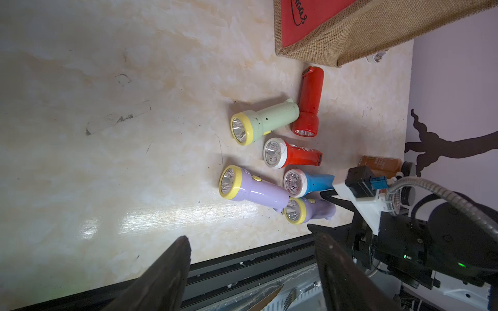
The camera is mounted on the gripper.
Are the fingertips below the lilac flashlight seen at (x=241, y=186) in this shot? Yes.
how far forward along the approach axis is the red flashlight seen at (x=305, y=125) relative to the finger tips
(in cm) The red flashlight seen at (x=305, y=125) lies ahead of the gripper tips, along the gripper axis, by 22.7 cm.
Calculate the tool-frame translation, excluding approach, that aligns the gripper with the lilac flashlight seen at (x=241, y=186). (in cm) To center the lilac flashlight seen at (x=241, y=186) on the tool axis, the gripper moves 1.3 cm to the left and 5.9 cm down.
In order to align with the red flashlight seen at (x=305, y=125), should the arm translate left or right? Aligning the TCP with the red flashlight seen at (x=305, y=125) requires a shift to the right.
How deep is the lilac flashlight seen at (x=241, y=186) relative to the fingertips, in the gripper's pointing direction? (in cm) Counting only the direction the gripper points, the lilac flashlight seen at (x=241, y=186) is ahead of the jaw tips by 12.6 cm.
